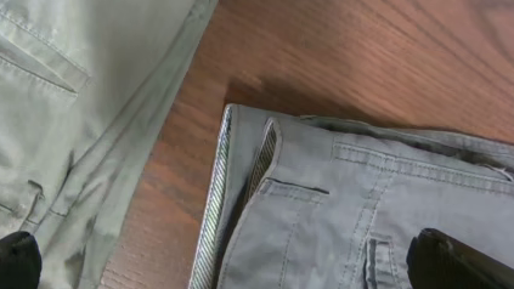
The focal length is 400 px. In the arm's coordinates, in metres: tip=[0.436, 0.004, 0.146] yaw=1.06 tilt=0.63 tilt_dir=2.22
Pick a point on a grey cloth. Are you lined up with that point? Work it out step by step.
Grey cloth: pixel (352, 183)
Where the gripper would land if lowered straight down: (155, 193)
Error right in the picture ≈ 0.135 m
Error up in the picture ≈ 0.005 m
Picture right, in the arm's axes = (cos(yaw), sin(yaw)) = (cos(1.06), sin(1.06)) = (0.489, 0.872)
Picture up, in the arm's axes = (-sin(yaw), cos(yaw)) = (-0.872, 0.489)
Move = error right × picture right + error up × picture up = 0.135 × (0.489, 0.872) + 0.005 × (-0.872, 0.489) = (0.062, 0.120) m
Target = tip + move = (0.436, 0.004) + (0.062, 0.120) = (0.498, 0.124) m
Distance to move = √(0.062² + 0.120²) = 0.135 m
Lined up (within 0.02 m)? 0.135 ≥ 0.02, so no
